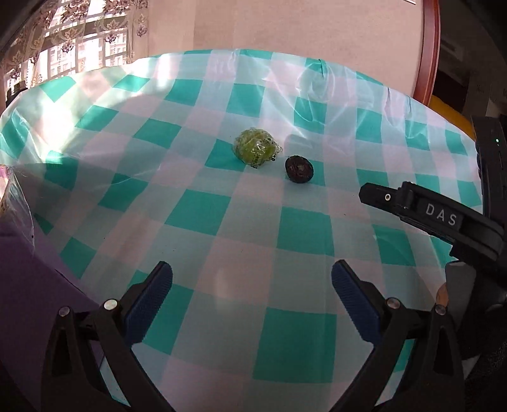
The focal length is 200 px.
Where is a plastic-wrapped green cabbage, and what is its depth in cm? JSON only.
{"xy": [254, 146], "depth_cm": 25.6}
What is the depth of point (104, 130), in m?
0.202
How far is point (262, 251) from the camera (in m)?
0.171
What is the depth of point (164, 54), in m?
0.274
